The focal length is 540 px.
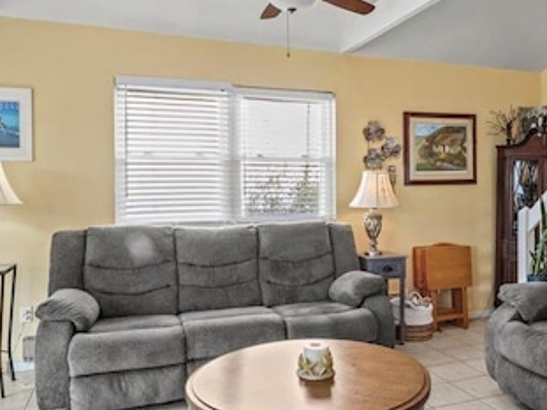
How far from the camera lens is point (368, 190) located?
4.50 m

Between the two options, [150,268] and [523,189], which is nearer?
[150,268]

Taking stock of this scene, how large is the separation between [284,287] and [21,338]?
1904 mm

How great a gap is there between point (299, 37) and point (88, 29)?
1.65 metres

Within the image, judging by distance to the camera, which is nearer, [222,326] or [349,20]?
[222,326]

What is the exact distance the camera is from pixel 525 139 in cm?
468

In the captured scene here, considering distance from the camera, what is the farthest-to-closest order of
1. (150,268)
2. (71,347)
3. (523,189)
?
1. (523,189)
2. (150,268)
3. (71,347)

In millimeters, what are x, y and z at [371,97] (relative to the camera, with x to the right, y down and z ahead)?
(926, -991, 4902)

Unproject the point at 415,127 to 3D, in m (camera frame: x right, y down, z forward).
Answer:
(1.37, -0.74, 5.01)

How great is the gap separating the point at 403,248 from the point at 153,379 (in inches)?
106

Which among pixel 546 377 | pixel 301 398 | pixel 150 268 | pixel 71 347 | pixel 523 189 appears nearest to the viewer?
pixel 301 398

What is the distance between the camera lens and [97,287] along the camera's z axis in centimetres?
381

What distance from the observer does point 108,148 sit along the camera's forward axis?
14.1 ft

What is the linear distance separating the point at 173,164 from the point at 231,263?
39.3 inches

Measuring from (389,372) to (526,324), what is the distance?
1.24m

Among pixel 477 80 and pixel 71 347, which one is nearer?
pixel 71 347

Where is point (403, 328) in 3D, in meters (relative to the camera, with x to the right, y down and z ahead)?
(1.10, 1.03, 4.37)

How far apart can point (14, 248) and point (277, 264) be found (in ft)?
6.13

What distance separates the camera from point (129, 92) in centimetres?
436

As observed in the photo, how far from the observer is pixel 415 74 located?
5008 mm

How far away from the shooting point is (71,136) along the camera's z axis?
4215 mm

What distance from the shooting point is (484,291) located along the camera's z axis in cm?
521

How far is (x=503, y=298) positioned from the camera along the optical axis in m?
3.16
